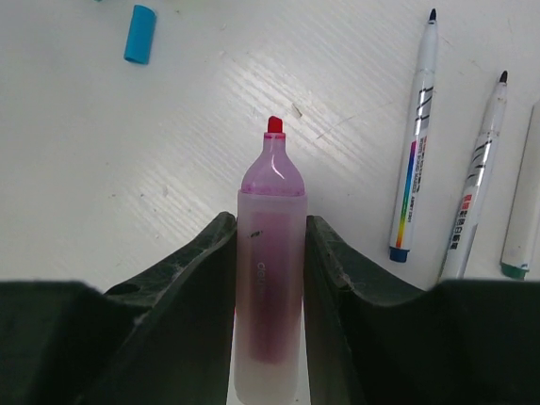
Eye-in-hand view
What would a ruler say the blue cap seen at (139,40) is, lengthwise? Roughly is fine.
3 centimeters
